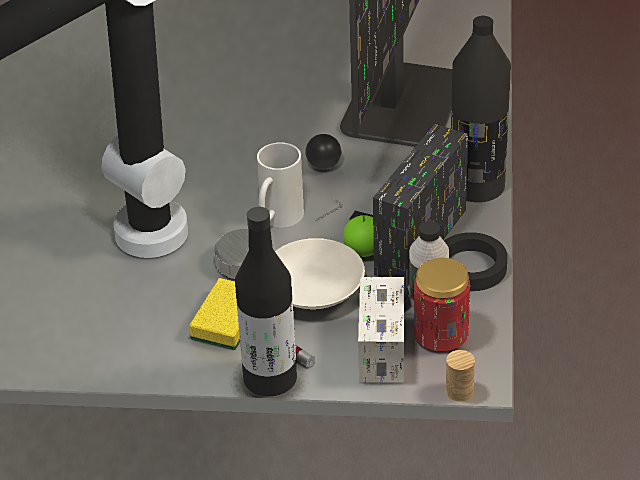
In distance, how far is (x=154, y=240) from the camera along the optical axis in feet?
8.524

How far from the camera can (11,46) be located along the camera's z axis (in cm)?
237.2

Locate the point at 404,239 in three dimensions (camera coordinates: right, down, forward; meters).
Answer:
(0.123, -0.001, 2.494)

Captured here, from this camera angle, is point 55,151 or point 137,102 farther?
point 55,151

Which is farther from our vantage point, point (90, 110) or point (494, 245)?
point (90, 110)

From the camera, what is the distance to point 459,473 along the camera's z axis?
3.518 metres

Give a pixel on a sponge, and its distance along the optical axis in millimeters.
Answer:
(218, 317), 2472 millimeters

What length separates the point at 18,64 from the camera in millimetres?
3026

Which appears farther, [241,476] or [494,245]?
[241,476]

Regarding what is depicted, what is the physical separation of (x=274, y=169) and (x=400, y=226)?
9.15 inches

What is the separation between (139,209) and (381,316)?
0.437 meters

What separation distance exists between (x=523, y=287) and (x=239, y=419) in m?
0.754

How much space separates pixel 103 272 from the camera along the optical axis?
2.598 metres

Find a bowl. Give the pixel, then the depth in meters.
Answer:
(321, 272), 2.576 meters

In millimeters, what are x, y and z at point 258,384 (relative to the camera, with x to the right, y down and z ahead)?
(-86, 201, 2378)

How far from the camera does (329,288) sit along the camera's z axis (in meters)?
2.549

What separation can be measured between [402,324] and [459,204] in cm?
33.7

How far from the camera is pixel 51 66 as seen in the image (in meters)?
3.018

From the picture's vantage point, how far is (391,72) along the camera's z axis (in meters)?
2.827
